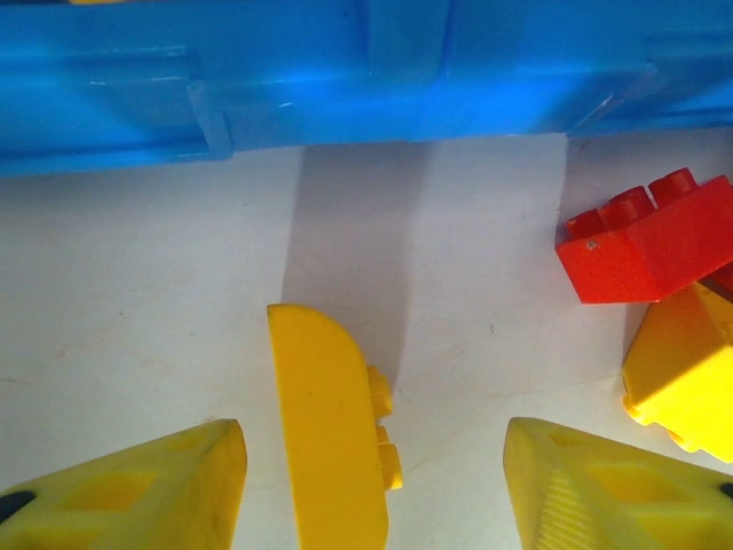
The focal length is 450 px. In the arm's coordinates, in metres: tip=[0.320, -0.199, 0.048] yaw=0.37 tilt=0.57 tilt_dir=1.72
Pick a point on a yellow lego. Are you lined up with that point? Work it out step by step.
Yellow lego: pixel (329, 441)
Where the gripper would land: (370, 433)
Error right in the picture ≈ -0.009 m
Error up in the picture ≈ -0.001 m
Picture right, in the arm's axes = (cos(yaw), sin(yaw)) = (cos(0.37), sin(0.37)) = (0.932, 0.362)
Picture up, in the arm's axes = (-sin(yaw), cos(yaw)) = (-0.362, 0.932)
Move = error right × picture right + error up × picture up = -0.009 × (0.932, 0.362) + (-0.001) × (-0.362, 0.932) = (-0.008, -0.004) m
New position = tip + move = (0.320, -0.199) + (-0.008, -0.004) = (0.312, -0.203) m
Distance to move = √((-0.008)² + (-0.004)²) = 0.009 m
Lined up (within 0.02 m)? 0.009 < 0.02, so yes
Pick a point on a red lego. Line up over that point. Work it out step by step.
Red lego: pixel (641, 241)
Where the gripper would land: (370, 433)
Error right in the picture ≈ 0.064 m
Error up in the picture ≈ 0.043 m
Picture right, in the arm's axes = (cos(yaw), sin(yaw)) = (cos(0.37), sin(0.37)) = (0.932, 0.362)
Picture up, in the arm's axes = (-sin(yaw), cos(yaw)) = (-0.362, 0.932)
Move = error right × picture right + error up × picture up = 0.064 × (0.932, 0.362) + 0.043 × (-0.362, 0.932) = (0.044, 0.063) m
New position = tip + move = (0.320, -0.199) + (0.044, 0.063) = (0.364, -0.136) m
Distance to move = √(0.044² + 0.063²) = 0.077 m
Lined up to begin with (within 0.02 m)? 0.077 ≥ 0.02, so no
